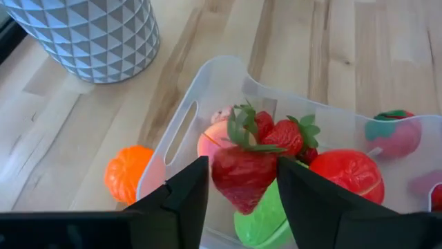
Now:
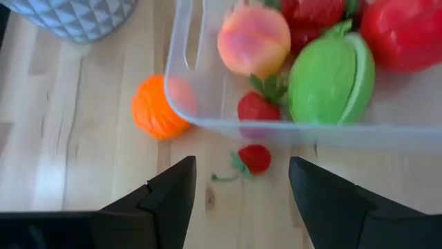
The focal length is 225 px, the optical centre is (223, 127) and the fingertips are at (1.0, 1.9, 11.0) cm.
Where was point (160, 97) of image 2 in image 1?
[134, 169]
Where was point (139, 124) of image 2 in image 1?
[108, 184]
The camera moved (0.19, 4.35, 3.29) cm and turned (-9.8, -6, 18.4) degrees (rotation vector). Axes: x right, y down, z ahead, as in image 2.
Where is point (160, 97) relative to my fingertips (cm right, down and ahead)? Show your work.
Match in image 1: (134, 169)
Lens distortion: small
With the camera's turn undone = (134, 169) rotated by (9.8, 6, -18.4) degrees = (172, 151)
Disparity in y = 151 − 97 = 54 px
Pixels from centre = 151 − 127 = 24 px
Depth = (focal length × move down − pixels from centre × move ahead) / disparity = (225 × 4.35 − 24 × 3.29) / 54 = (978.75 − 78.96) / 54 = 899.79 / 54 = 16.7 cm
Right of the camera = (x − centre x) × depth / focal length = (160 − 223) × 16.7 / 225 = -4.7 cm
Down from the camera = (y − centre y) × depth / focal length = (97 − 127) × 16.7 / 225 = -2.2 cm
Offset = (right, down, depth) − fingertips = (-4.7, -2.2, 16.7) − (1.0, 1.9, 11.0) = (-5.7, -4.1, 5.7) cm
Would the fingertips close on that exact spot? no
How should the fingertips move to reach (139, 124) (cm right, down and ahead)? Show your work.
Match in image 1: (108, 184)
Lens distortion: small
With the camera's turn undone = (108, 184) rotated by (9.8, 6, -18.4) degrees = (155, 170)
Disparity in y = 170 − 124 = 46 px
Pixels from centre = 170 − 127 = 43 px
Depth = (focal length × move down − pixels from centre × move ahead) / disparity = (225 × 4.35 − 43 × 3.29) / 46 = (978.75 − 141.47) / 46 = 837.28 / 46 = 18.2 cm
Right of the camera = (x − centre x) × depth / focal length = (139 − 223) × 18.2 / 225 = -6.8 cm
Down from the camera = (y − centre y) × depth / focal length = (124 − 127) × 18.2 / 225 = -0.2 cm
Offset = (right, down, depth) − fingertips = (-6.8, -0.2, 18.2) − (1.0, 1.9, 11.0) = (-7.8, -2.1, 7.2) cm
Would the fingertips close on that exact spot? no
